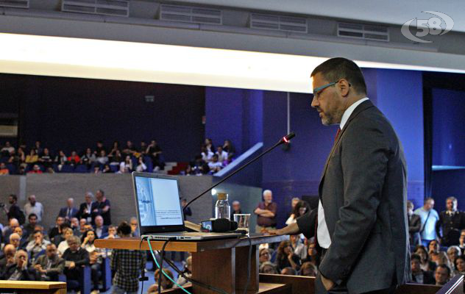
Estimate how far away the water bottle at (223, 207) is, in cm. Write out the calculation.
Edges: (222, 192), (222, 218)
Physical size ≈ 11.7 cm
Size in pixels = 218 - 192 = 26 px
Focal length ≈ 580 px
Distance = focal length * physical size / size in pixels = 580 * 11.7 / 26 = 261.0 cm
